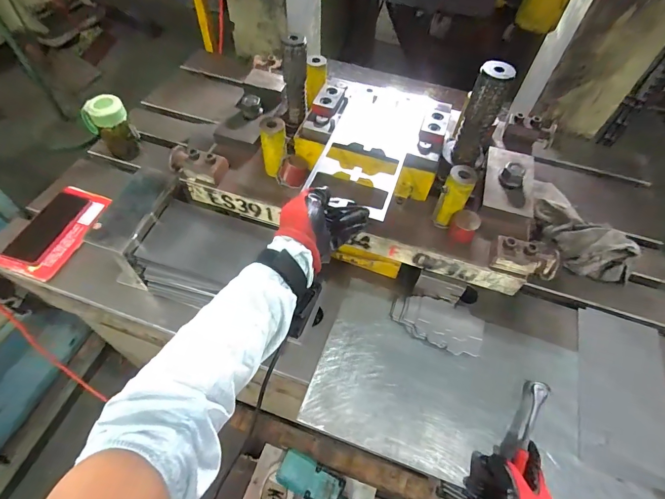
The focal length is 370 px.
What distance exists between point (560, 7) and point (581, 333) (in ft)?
1.758

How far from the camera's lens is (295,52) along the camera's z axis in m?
0.563

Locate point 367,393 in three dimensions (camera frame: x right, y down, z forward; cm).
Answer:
(5.5, 22.5, 57.6)

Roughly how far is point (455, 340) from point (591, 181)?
24.94 inches

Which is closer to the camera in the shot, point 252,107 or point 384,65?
point 252,107

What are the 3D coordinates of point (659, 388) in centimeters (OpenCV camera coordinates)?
(52.4, 22.3, 59.1)

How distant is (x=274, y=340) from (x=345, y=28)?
179.4cm

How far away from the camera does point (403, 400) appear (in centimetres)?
57.1

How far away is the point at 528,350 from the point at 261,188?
0.529 m

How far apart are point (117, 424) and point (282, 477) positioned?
1.029 meters

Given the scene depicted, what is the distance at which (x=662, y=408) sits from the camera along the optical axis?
0.574 m

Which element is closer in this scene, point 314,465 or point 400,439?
point 400,439

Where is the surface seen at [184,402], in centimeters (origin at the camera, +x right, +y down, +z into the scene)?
(-11.5, 11.9, 28.7)

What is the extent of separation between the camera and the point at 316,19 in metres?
1.180

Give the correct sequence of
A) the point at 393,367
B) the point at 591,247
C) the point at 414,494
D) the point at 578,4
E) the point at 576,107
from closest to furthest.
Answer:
the point at 393,367, the point at 591,247, the point at 578,4, the point at 576,107, the point at 414,494

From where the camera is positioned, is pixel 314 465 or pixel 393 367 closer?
pixel 393 367

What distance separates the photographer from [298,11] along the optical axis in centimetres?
102.3

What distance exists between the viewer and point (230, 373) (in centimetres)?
31.6

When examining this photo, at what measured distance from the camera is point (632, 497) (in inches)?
20.07

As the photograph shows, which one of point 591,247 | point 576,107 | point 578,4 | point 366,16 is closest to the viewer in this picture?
point 591,247

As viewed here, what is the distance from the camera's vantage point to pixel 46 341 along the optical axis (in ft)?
4.250

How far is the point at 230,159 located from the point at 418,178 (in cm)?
34.2

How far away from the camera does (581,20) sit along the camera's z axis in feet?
2.559
